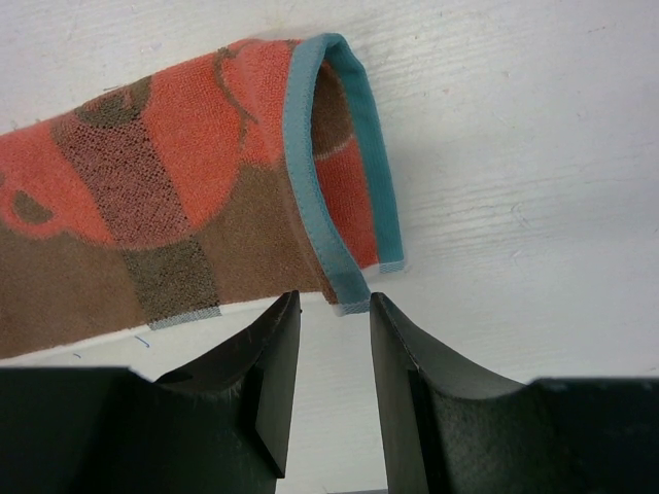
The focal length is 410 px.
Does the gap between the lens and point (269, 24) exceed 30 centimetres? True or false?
False.
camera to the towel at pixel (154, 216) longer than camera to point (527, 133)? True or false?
True.
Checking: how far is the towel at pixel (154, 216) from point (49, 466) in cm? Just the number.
20.9
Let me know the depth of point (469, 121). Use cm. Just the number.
19.2
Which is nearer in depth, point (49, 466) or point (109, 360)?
point (49, 466)
